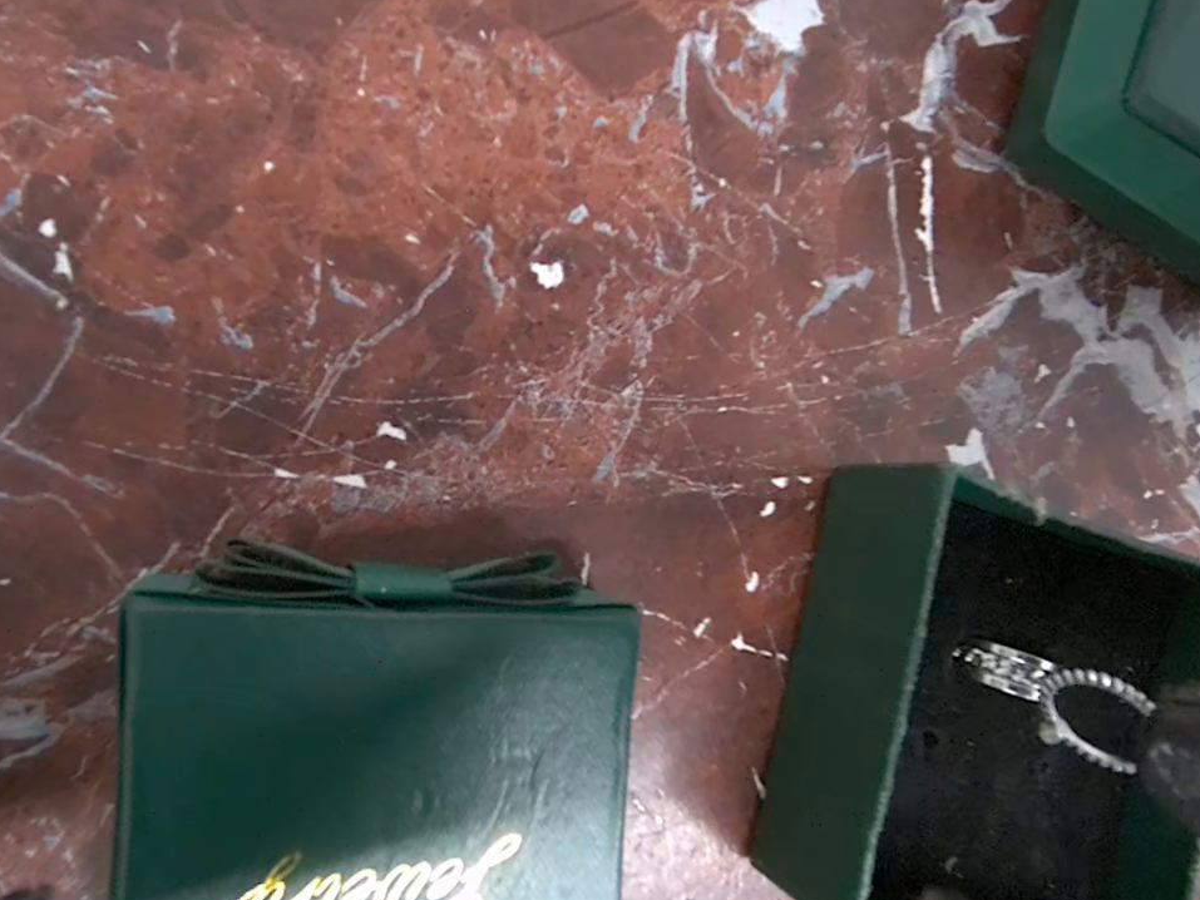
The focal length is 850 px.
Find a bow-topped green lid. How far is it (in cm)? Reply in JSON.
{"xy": [258, 573], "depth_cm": 13.4}
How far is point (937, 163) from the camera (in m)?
0.19
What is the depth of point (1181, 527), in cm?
21.2
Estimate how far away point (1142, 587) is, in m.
0.18
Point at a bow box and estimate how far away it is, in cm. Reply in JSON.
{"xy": [375, 725], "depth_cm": 13.3}
